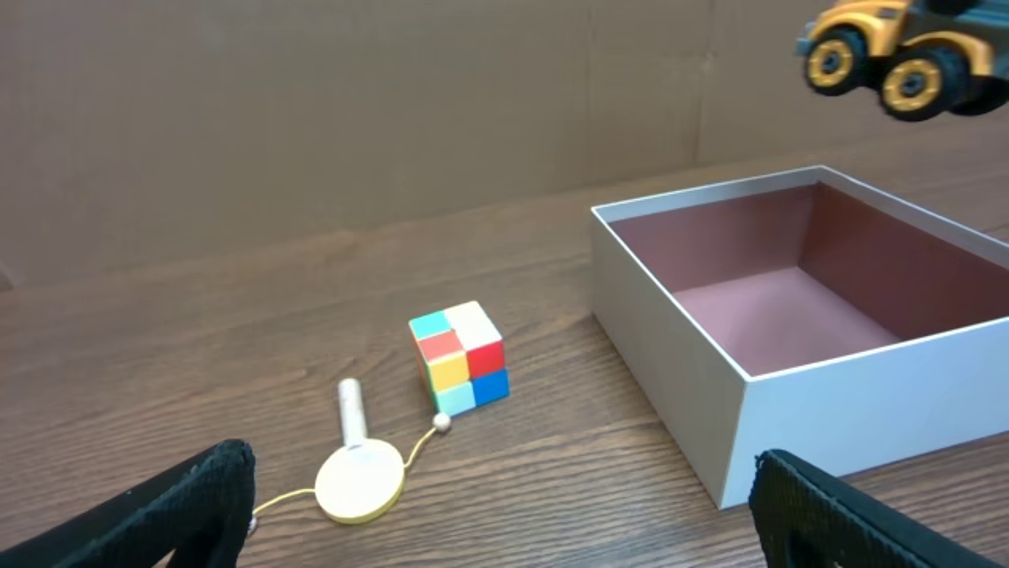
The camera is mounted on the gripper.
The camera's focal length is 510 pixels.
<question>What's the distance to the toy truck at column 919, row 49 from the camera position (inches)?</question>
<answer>9.0 inches</answer>
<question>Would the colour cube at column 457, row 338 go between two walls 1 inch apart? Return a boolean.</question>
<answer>false</answer>
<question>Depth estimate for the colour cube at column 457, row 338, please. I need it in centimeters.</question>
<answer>32.4 centimeters</answer>
